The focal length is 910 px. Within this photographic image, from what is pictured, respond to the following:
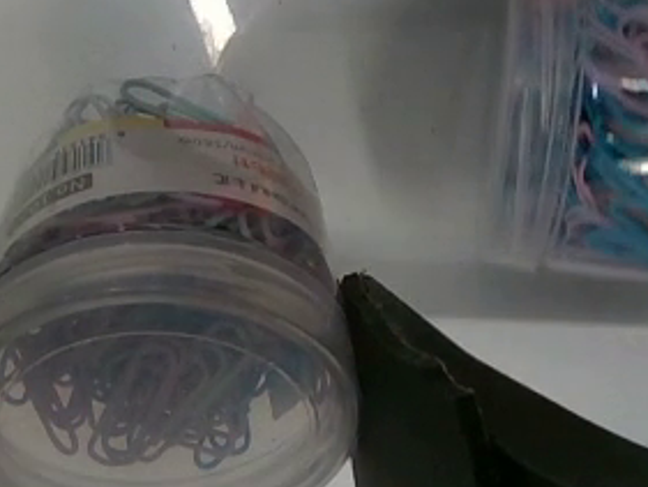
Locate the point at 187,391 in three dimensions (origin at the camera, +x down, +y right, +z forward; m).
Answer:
(0.019, -0.018, 0.119)

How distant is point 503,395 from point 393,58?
0.127 m

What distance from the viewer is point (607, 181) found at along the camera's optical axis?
0.162 meters

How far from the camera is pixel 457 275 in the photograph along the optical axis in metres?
0.221

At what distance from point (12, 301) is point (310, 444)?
0.146 feet

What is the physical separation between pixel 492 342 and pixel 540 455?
0.154 m

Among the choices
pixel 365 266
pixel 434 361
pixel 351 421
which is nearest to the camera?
pixel 434 361

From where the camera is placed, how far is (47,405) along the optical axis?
4.59 inches

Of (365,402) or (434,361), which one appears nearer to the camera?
(434,361)

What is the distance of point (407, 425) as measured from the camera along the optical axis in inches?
4.23

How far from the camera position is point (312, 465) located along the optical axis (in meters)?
0.127

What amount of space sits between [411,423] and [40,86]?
0.158 meters

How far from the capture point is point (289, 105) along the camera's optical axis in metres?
0.218

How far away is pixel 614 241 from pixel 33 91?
0.475 feet

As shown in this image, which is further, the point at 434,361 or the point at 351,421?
the point at 351,421

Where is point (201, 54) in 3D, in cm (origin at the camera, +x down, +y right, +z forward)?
(-4.6, -3.0, 21.6)

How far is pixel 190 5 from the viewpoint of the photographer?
0.696 ft

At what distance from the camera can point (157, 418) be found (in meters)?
0.121

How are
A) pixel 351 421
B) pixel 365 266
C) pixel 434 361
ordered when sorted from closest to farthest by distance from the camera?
1. pixel 434 361
2. pixel 351 421
3. pixel 365 266

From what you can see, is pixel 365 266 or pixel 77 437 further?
pixel 365 266

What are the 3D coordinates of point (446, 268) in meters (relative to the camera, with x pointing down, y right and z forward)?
(0.006, 0.029, 0.224)

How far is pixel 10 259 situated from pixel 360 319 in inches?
2.00

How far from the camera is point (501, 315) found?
0.203 meters
